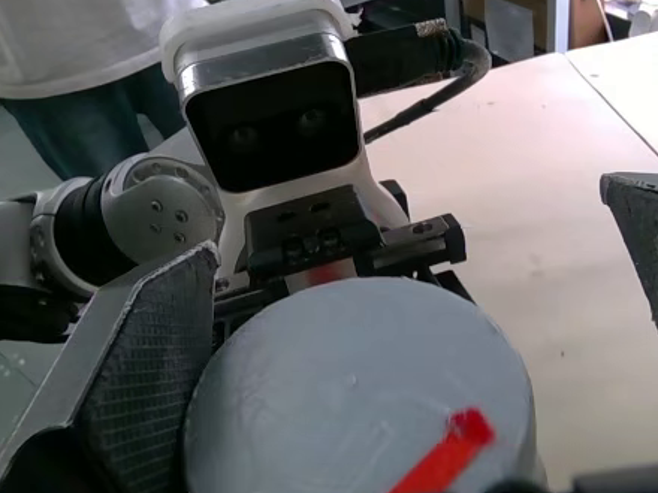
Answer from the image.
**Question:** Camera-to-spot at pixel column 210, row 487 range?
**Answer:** About 7.8 cm

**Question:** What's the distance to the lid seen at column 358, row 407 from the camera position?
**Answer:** About 7.8 cm

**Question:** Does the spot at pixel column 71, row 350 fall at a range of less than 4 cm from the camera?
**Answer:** No

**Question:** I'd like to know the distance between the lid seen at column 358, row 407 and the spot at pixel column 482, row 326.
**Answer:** About 2.7 cm

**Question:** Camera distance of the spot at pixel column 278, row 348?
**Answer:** About 8.5 cm

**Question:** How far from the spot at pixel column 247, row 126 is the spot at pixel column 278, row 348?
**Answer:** About 7.3 cm

